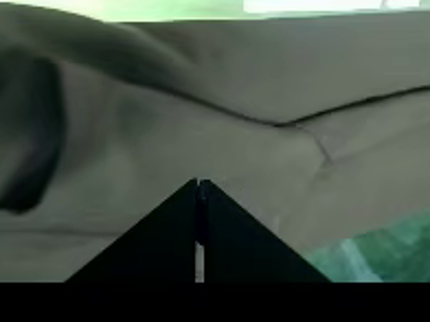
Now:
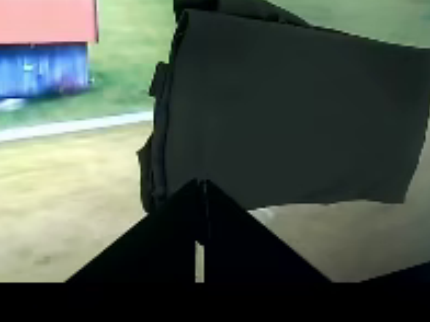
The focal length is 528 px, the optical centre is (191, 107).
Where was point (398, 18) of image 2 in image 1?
out of view
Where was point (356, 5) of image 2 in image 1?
out of view
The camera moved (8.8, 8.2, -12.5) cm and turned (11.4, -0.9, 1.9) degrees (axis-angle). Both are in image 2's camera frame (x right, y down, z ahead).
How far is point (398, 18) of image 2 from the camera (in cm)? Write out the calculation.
Match in image 1: out of view, so can't triangulate
Depth by eye ≈ 56.9 cm
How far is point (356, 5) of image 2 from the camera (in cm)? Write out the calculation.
Match in image 1: out of view, so can't triangulate
Depth by eye ≈ 53.5 cm
